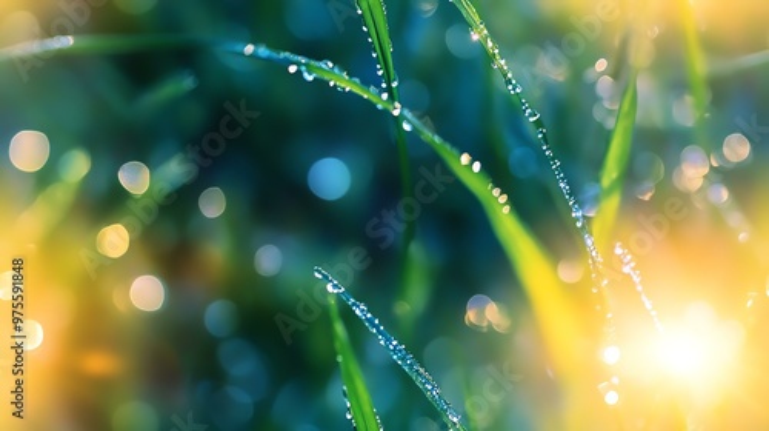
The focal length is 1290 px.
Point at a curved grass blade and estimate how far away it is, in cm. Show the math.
Location: (615, 163)
Edges: (599, 248), (634, 70)
Span in the image = √((634 - 599)² + (248 - 70)²) = 181 px
True span ≈ 4.0 cm
Distance from the camera = focal length × true span / span in the image = 1290 × 4.0 / 181 = 28.5 cm
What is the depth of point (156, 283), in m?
0.300
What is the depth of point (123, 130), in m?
0.313
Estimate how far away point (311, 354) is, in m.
0.295
